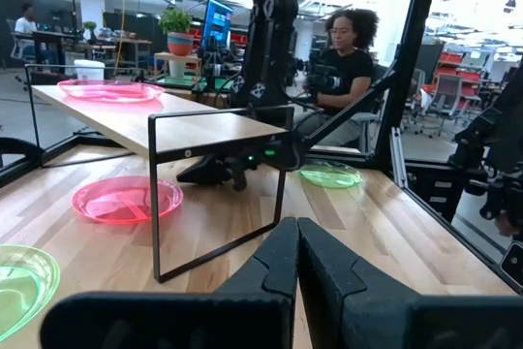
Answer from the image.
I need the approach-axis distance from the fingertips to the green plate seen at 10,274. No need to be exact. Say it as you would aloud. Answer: one hundred seventy millimetres
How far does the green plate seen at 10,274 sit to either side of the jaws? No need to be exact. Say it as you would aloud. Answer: two hundred eighty-two millimetres left
